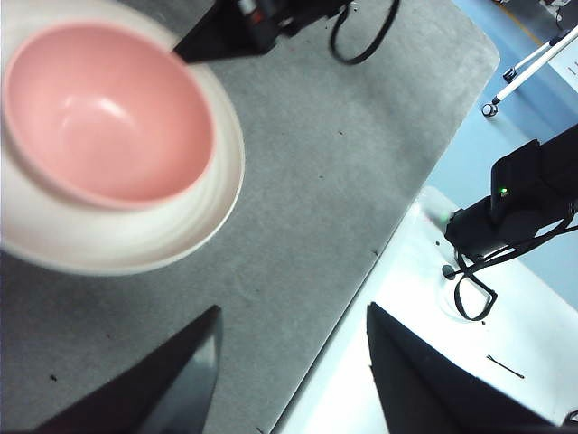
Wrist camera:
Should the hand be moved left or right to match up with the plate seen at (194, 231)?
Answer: left
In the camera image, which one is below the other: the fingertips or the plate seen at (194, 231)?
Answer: the fingertips
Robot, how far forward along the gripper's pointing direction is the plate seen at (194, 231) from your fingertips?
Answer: 16.5 cm
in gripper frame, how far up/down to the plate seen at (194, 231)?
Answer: down by 4.0 cm
